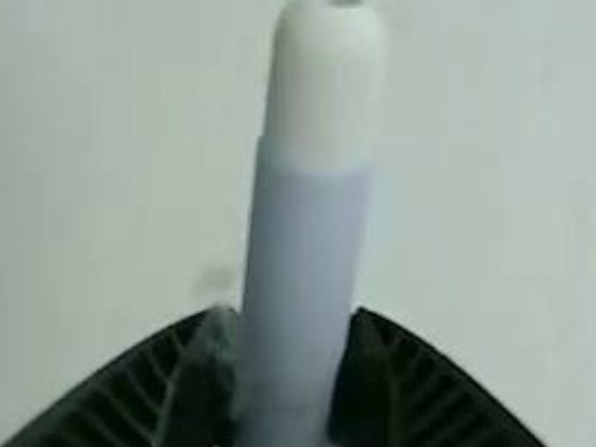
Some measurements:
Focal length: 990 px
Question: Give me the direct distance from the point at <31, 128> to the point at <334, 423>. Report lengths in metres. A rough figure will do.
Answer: approx 0.22m

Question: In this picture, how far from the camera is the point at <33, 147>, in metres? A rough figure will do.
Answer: Its depth is about 0.32m.

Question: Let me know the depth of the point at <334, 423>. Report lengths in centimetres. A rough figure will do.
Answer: Looks like 13cm.

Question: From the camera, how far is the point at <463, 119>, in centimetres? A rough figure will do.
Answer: 32cm, roughly.

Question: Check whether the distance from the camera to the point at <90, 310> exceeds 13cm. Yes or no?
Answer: yes

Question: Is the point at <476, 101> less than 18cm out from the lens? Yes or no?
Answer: no

